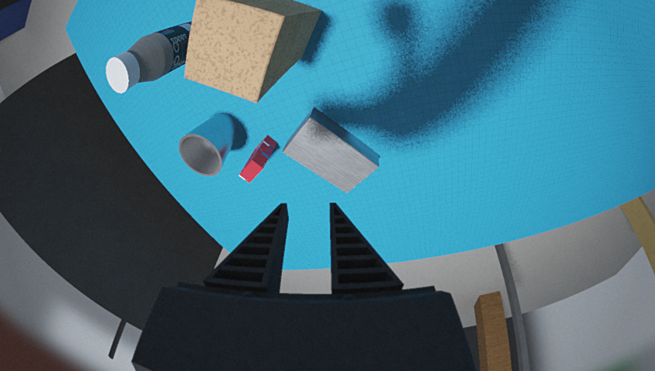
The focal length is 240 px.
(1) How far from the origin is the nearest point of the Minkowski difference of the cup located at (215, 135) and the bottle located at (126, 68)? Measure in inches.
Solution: 2.7
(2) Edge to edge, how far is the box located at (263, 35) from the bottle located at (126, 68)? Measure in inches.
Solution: 1.9
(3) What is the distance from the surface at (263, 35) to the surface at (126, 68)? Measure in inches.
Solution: 4.4
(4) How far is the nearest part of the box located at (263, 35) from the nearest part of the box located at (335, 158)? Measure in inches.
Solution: 2.3
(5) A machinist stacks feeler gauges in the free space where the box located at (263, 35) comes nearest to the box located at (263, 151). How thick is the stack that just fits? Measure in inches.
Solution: 4.2
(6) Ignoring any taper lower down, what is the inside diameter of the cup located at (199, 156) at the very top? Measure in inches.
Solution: 2.1
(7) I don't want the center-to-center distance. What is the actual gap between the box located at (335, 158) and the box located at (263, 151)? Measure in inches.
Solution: 0.6
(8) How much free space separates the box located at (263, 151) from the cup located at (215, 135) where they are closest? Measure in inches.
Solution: 0.9
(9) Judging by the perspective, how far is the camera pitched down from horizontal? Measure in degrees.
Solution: 46
